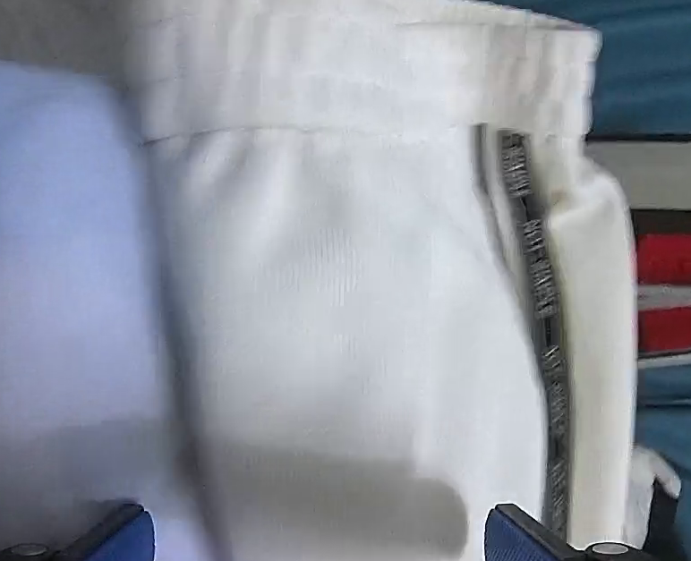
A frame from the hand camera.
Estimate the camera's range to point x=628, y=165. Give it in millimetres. 1227 millimetres.
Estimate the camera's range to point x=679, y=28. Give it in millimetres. 1439 millimetres.
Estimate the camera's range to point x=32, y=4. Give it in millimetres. 977 millimetres.
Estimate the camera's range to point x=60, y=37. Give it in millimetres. 1026 millimetres.
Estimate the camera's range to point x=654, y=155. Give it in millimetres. 1245 millimetres.
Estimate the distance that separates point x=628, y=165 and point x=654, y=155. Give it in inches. 3.1 inches.
